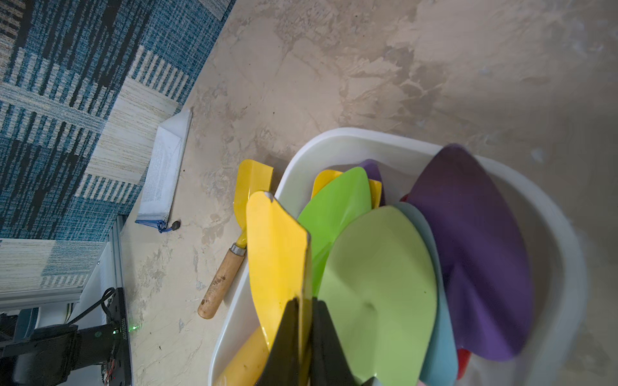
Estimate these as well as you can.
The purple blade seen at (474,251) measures 3.8 centimetres across.
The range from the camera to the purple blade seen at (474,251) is 10.5 centimetres.
